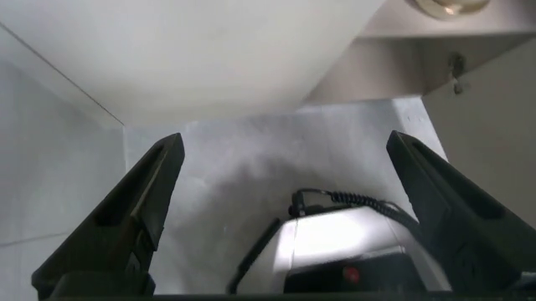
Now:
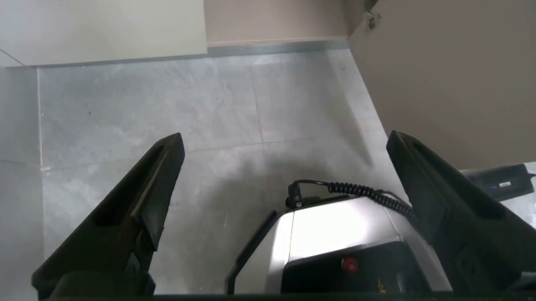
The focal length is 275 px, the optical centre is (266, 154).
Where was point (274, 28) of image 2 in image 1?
[358, 87]
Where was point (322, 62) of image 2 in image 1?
[389, 112]
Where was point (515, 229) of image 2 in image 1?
on the gripper
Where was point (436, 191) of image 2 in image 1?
on the gripper
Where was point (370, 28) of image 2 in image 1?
[455, 93]
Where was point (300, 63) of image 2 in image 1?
[368, 113]
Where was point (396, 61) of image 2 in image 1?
[484, 129]
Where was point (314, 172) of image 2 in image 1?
hidden
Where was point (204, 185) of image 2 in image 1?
hidden
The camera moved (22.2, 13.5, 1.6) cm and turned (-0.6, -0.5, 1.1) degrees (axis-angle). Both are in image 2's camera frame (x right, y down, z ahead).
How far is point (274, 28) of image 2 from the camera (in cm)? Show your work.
Same point in image 1: (358, 87)
Lens distortion: small
With the camera's turn undone = (358, 87) rotated by (0.6, 0.5, -1.1) degrees = (360, 82)
Disparity in x = 360 − 274 = 86 px
Pixels from centre = 360 − 266 = 94 px
Depth = (focal length × move right − pixels from centre × move ahead) / disparity = (275 × 22.2 − 94 × 1.6) / 86 = (6105 − 150.4) / 86 = 5954.6 / 86 = 69.2 cm
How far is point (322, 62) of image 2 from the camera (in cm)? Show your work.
Same point in image 1: (389, 112)
Lens distortion: small
With the camera's turn undone = (389, 112) rotated by (0.6, 0.5, -1.1) degrees = (391, 106)
Disparity in x = 391 − 322 = 69 px
Pixels from centre = 391 − 266 = 125 px
Depth = (focal length × move right − pixels from centre × move ahead) / disparity = (275 × 22.2 − 125 × 1.6) / 69 = (6105 − 200) / 69 = 5905 / 69 = 85.6 cm
